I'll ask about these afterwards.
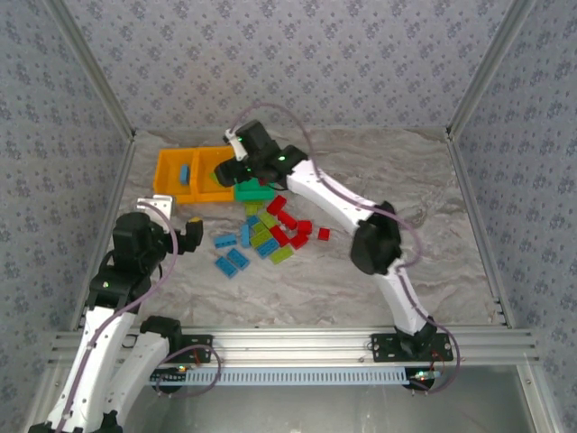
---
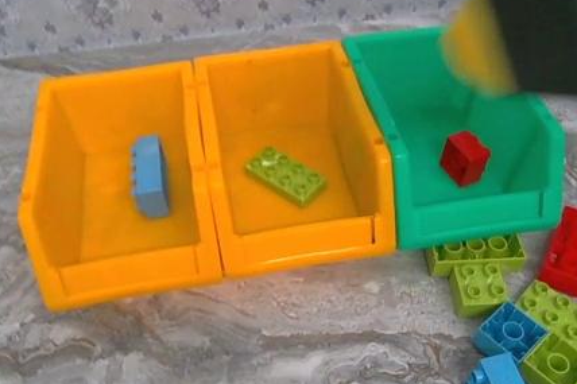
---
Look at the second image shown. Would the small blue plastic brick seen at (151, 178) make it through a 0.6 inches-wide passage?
Nope

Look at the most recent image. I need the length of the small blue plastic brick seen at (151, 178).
Approximately 2.7 inches

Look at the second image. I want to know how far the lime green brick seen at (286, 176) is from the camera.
Approximately 16.9 inches

